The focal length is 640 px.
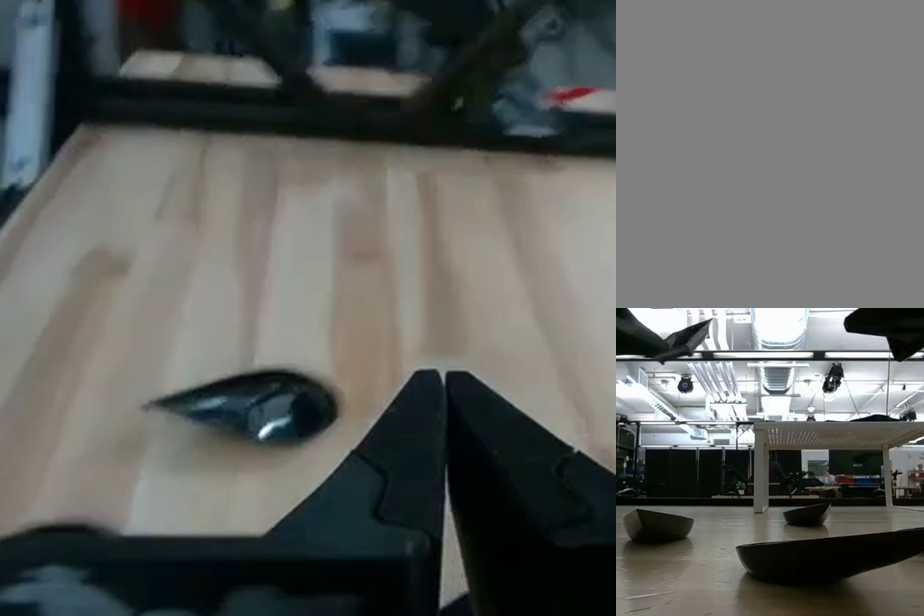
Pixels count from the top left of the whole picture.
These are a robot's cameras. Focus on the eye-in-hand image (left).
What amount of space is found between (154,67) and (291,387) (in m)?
0.466

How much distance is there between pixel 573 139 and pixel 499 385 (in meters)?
0.331

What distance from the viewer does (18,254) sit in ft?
1.481

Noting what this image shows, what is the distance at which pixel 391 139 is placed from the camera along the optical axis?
23.48 inches

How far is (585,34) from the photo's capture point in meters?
3.584

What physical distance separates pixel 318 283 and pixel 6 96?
35.5cm

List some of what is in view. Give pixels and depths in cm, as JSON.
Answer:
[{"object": "teardrop plate", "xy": [248, 408], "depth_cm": 33.2}]

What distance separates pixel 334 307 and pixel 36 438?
0.182 metres

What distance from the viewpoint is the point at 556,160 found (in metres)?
0.584

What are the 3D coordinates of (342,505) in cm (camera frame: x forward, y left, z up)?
(6.3, -0.4, -1.9)

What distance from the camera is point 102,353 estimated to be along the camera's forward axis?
15.05 inches

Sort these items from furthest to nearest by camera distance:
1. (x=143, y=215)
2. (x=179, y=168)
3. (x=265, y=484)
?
1. (x=179, y=168)
2. (x=143, y=215)
3. (x=265, y=484)

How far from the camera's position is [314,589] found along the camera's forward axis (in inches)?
1.42

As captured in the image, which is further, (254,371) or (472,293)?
(472,293)

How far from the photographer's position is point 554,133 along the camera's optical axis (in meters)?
0.579

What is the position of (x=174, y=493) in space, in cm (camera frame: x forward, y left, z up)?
(31.3, 6.2, -8.7)

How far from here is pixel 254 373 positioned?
0.350 metres

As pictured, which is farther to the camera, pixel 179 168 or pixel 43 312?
pixel 179 168
